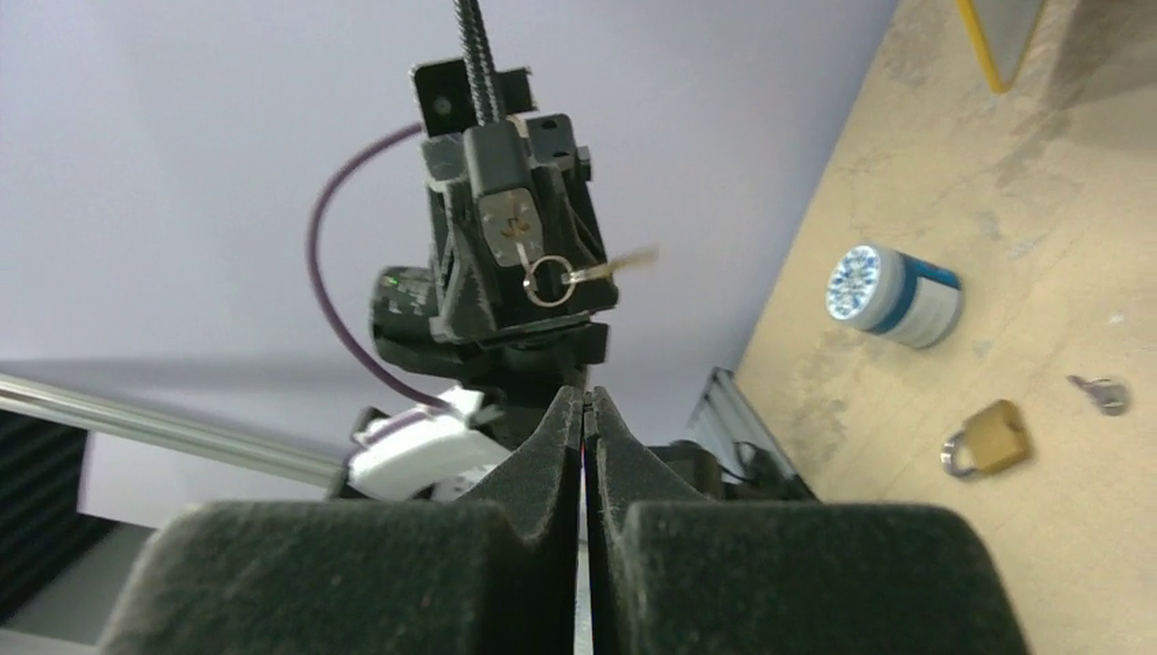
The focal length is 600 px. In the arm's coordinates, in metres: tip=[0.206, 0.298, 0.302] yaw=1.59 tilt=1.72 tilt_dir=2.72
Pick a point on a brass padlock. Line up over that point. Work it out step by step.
Brass padlock: at (993, 435)
Going straight down, the gripper lands: right of the image
Gap right in the image ≈ -0.036 m
Gap up in the image ≈ 0.167 m
Image right, in the arm's axes = (cos(yaw), sin(yaw)) = (cos(1.59), sin(1.59)) = (-0.019, 1.000)
Image up, in the arm's axes = (-sin(yaw), cos(yaw)) = (-1.000, -0.019)
Move = gap right × image right + gap up × image up = -0.036 × (-0.019, 1.000) + 0.167 × (-1.000, -0.019) = (-0.166, -0.039) m
New position = tip + move = (0.206, 0.298) + (-0.166, -0.039) = (0.040, 0.259) m
Length of the move = √((-0.166)² + (-0.039)²) = 0.171 m
Lined up already (within 0.02 m)? 0.171 ≥ 0.02, so no
